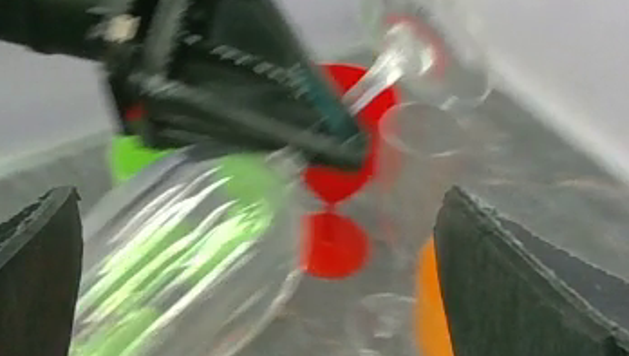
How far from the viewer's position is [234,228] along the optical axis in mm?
257

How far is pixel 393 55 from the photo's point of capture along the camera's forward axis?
30.4cm

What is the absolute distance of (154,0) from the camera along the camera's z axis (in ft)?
0.93

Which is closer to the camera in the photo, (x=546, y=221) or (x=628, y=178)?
(x=546, y=221)

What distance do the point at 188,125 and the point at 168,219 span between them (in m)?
0.04

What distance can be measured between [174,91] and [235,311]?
0.08m

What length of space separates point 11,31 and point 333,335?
0.40 meters

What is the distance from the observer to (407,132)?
51.6 centimetres

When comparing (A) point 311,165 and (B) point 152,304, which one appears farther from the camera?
(A) point 311,165

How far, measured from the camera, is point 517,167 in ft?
2.58

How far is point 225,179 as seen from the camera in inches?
10.20

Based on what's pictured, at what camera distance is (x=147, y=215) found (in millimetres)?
252

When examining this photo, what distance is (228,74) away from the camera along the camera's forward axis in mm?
285

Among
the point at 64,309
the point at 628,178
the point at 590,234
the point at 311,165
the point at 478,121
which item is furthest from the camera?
the point at 478,121

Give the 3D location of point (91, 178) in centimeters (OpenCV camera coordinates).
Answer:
(-21.6, 0.0, 74.6)

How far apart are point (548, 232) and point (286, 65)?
0.49m

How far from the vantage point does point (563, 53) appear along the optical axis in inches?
32.39

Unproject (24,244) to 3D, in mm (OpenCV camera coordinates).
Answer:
(-42, 9, 110)

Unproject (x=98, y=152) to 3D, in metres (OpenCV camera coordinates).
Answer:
(-0.217, -0.026, 0.772)

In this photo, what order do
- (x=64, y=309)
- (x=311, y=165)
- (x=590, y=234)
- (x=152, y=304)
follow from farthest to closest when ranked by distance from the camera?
(x=590, y=234) → (x=311, y=165) → (x=152, y=304) → (x=64, y=309)

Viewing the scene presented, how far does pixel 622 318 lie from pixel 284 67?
214 mm

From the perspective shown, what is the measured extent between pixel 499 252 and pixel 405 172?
0.39 m

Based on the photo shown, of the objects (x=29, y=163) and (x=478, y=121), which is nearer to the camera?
(x=29, y=163)
